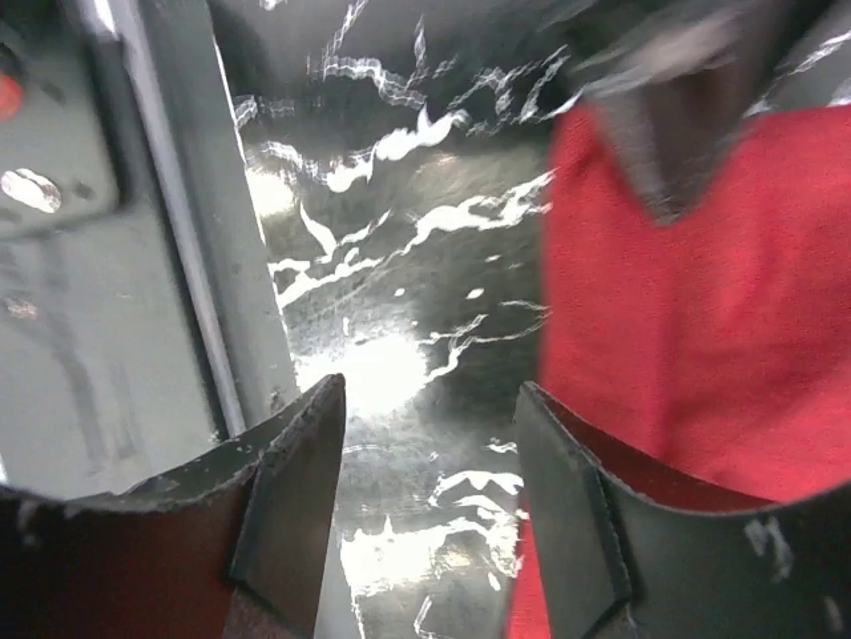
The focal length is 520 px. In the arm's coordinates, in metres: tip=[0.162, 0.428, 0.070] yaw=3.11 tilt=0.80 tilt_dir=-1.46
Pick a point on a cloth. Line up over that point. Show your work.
Cloth: at (698, 336)
Going straight down, the gripper lands at: (448, 361)
Gap right in the picture ≈ 0.091 m
Gap up in the picture ≈ 0.012 m
Picture right, in the arm's axes = (cos(yaw), sin(yaw)) = (cos(3.11), sin(3.11)) = (-1.000, 0.032)
Picture up, in the arm's axes = (-sin(yaw), cos(yaw)) = (-0.032, -1.000)
Move = gap right × picture right + gap up × picture up = 0.091 × (-1.000, 0.032) + 0.012 × (-0.032, -1.000) = (-0.091, -0.009) m
Goal = tip + move = (0.162, 0.428) + (-0.091, -0.009) = (0.071, 0.419) m
Distance to move = √((-0.091)² + (-0.009)²) = 0.091 m
Lined up before moving (within 0.02 m)? 0.091 ≥ 0.02, so no
